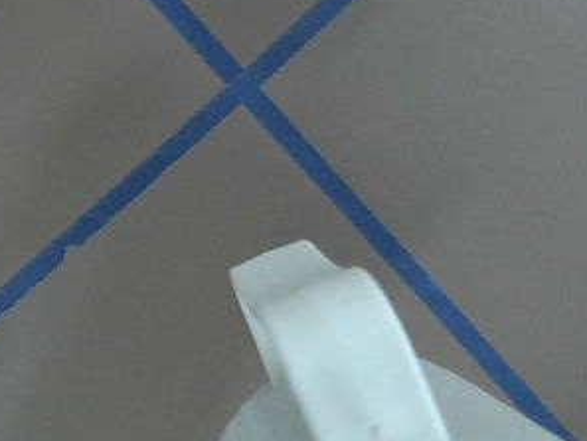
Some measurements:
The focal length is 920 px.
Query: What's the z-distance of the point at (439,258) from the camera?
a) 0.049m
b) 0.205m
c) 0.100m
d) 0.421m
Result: d
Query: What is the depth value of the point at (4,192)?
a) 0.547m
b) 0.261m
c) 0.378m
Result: c
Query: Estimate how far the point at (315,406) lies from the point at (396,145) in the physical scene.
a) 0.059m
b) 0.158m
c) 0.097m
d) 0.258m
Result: d
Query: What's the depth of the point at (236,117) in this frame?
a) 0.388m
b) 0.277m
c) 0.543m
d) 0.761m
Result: a
